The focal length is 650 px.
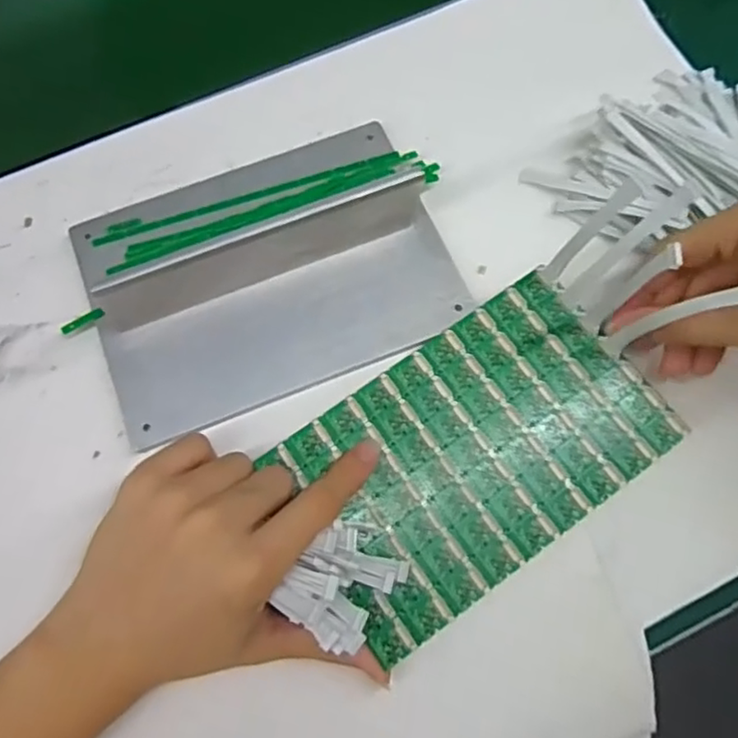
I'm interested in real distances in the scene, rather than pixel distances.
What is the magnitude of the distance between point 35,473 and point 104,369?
0.063 meters

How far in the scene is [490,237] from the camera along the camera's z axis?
39.3 cm

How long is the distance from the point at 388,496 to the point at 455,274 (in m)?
0.130

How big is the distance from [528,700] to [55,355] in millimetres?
297

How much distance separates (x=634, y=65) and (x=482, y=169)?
13.1cm

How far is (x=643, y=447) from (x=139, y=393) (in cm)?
25.8

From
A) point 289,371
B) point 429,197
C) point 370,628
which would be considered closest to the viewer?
point 370,628

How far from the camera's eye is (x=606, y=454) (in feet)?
1.139

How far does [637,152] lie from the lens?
1.251 feet

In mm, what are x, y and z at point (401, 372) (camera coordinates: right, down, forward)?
(16, 0, 345)

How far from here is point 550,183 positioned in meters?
0.403

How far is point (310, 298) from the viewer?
0.354 metres

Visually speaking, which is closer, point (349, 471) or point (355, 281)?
point (349, 471)

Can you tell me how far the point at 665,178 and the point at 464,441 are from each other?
18.8 cm

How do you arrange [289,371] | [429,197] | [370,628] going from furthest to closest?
1. [429,197]
2. [289,371]
3. [370,628]

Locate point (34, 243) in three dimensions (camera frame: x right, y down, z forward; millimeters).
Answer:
(-197, -74, 356)

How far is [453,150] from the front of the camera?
1.304ft

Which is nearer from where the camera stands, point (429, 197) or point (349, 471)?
point (349, 471)

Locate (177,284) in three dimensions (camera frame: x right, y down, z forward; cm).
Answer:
(-9.8, -4.4, 31.9)

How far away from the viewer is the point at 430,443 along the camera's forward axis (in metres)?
0.338

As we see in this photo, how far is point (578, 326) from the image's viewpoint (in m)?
0.364

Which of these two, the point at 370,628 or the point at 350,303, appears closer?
the point at 370,628

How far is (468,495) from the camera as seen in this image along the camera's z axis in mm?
335
